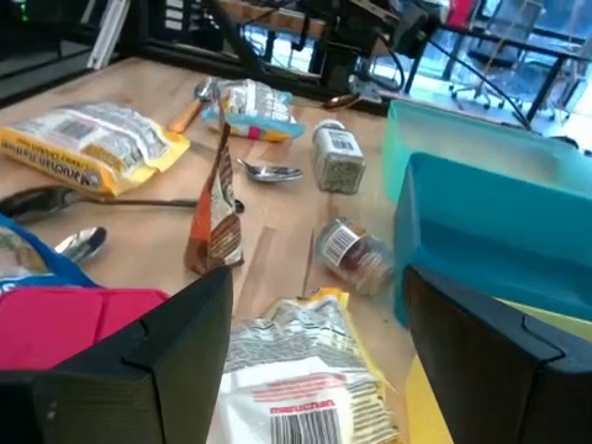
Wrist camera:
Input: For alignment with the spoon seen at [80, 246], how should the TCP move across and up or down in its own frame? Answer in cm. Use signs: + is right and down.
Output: (-15.2, +5.7)
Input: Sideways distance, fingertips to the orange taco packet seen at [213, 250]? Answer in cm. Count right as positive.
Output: -6.1
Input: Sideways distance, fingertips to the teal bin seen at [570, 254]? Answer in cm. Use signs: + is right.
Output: +28.1
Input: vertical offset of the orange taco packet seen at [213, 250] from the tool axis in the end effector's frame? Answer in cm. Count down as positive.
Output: +5.9
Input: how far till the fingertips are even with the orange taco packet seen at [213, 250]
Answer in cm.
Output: 15.2
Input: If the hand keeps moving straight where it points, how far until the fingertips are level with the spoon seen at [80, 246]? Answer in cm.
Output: 15.3
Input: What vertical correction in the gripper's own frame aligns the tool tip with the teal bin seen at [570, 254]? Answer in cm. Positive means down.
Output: +12.2
